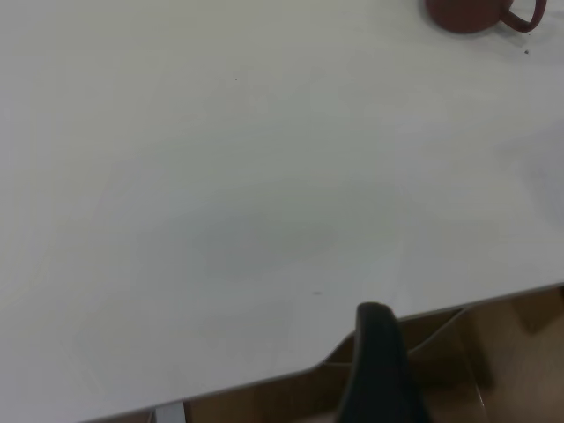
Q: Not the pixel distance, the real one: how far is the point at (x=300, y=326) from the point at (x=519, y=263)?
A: About 20.1 cm.
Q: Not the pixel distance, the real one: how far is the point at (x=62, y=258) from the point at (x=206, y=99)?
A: About 21.1 cm.
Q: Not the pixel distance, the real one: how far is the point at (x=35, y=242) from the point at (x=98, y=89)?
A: About 17.5 cm.
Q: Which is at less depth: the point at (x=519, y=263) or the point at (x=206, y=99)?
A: The point at (x=519, y=263).
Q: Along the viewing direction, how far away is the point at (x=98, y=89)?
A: About 56.8 cm.
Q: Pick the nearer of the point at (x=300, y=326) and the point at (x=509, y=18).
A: The point at (x=300, y=326).
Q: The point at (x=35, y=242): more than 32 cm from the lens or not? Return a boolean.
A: True
